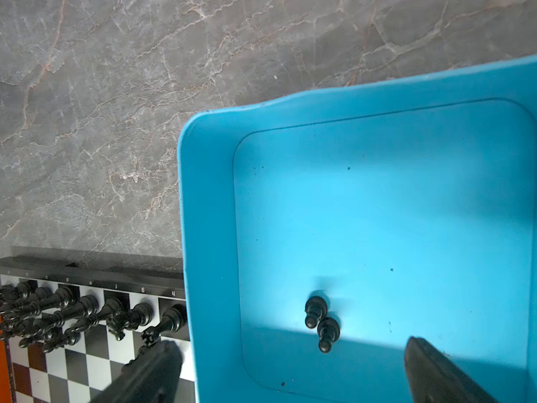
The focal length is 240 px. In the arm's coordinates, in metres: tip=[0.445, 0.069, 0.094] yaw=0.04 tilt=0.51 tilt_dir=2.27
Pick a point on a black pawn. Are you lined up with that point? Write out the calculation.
Black pawn: at (316, 306)
Going straight down, the gripper lands at: (325, 283)
Offset right in the image ≈ -0.005 m
Offset up in the image ≈ -0.013 m
Image right, in the arm's axes = (cos(yaw), sin(yaw)) = (cos(0.04), sin(0.04)) = (0.999, 0.040)
Image up, in the arm's axes = (-sin(yaw), cos(yaw)) = (-0.040, 0.999)
Move = offset right * image right + offset up * image up = -0.005 * (0.999, 0.040) + (-0.013) * (-0.040, 0.999) = (-0.004, -0.013) m
Target = tip + move = (0.445, 0.069) + (-0.004, -0.013) = (0.441, 0.056) m
Distance to move = sqrt((-0.004)^2 + (-0.013)^2) = 0.014 m
Lined up (within 0.02 m)? 0.014 < 0.02, so yes
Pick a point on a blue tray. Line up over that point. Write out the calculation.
Blue tray: at (438, 199)
Going straight down, the gripper lands at: (325, 283)
Offset right in the image ≈ 0.068 m
Offset up in the image ≈ 0.055 m
Image right, in the arm's axes = (cos(yaw), sin(yaw)) = (cos(0.04), sin(0.04)) = (0.999, 0.040)
Image up, in the arm's axes = (-sin(yaw), cos(yaw)) = (-0.040, 0.999)
Move = offset right * image right + offset up * image up = 0.068 * (0.999, 0.040) + 0.055 * (-0.040, 0.999) = (0.066, 0.058) m
Target = tip + move = (0.445, 0.069) + (0.066, 0.058) = (0.511, 0.127) m
Distance to move = sqrt(0.066^2 + 0.058^2) = 0.088 m
Lined up already (within 0.02 m)? 0.088 >= 0.02, so no
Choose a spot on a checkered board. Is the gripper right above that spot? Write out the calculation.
Checkered board: at (56, 379)
Going straight down, the gripper lands at: (325, 283)
Offset right in the image ≈ -0.279 m
Offset up in the image ≈ -0.121 m
Image right, in the arm's axes = (cos(yaw), sin(yaw)) = (cos(0.04), sin(0.04)) = (0.999, 0.040)
Image up, in the arm's axes = (-sin(yaw), cos(yaw)) = (-0.040, 0.999)
Move = offset right * image right + offset up * image up = -0.279 * (0.999, 0.040) + (-0.121) * (-0.040, 0.999) = (-0.274, -0.132) m
Target = tip + move = (0.445, 0.069) + (-0.274, -0.132) = (0.171, -0.063) m
Distance to move = sqrt((-0.274)^2 + (-0.132)^2) = 0.304 m
Lined up (within 0.02 m)? 0.304 >= 0.02, so no
